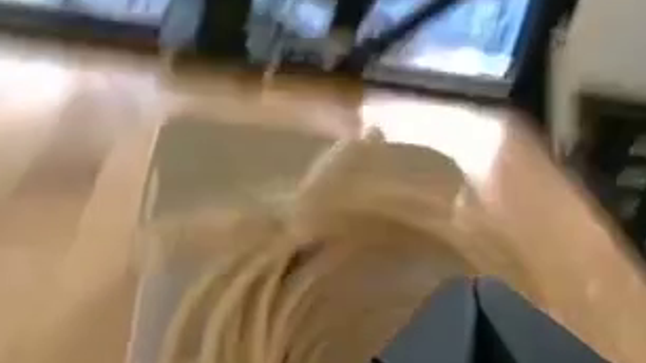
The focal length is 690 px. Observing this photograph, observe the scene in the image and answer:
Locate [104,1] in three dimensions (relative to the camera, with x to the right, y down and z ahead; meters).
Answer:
(-0.250, -0.209, 0.827)

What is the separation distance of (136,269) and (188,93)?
0.296m

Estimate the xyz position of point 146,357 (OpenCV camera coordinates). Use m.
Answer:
(-0.064, 0.065, 0.261)

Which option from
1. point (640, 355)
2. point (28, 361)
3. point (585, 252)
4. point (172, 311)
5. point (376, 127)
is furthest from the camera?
point (376, 127)

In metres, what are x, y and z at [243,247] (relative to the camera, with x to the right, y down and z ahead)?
(-0.030, 0.026, 0.272)

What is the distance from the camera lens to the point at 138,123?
0.623m

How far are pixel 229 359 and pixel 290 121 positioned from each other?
0.444 metres

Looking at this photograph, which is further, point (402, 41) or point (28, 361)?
point (402, 41)

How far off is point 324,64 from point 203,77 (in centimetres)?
14.3

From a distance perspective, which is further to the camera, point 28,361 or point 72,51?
point 72,51

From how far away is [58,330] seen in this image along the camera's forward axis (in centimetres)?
38.4

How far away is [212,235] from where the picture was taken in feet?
0.903

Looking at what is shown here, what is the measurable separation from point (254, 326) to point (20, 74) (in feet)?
1.632

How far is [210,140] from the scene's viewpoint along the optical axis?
43.3 cm

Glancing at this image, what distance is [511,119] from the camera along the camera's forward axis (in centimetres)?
81.7

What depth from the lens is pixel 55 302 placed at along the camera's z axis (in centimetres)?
40.4

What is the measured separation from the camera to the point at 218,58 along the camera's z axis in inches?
30.36

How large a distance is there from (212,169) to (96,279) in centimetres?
9.5

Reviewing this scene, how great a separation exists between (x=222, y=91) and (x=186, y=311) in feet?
1.590

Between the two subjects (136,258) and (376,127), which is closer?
(136,258)

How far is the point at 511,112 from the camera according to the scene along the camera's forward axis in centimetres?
82.7

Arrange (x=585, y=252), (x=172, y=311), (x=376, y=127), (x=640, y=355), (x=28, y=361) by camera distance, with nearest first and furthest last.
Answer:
(x=172, y=311)
(x=28, y=361)
(x=640, y=355)
(x=585, y=252)
(x=376, y=127)

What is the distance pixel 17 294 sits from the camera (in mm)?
404
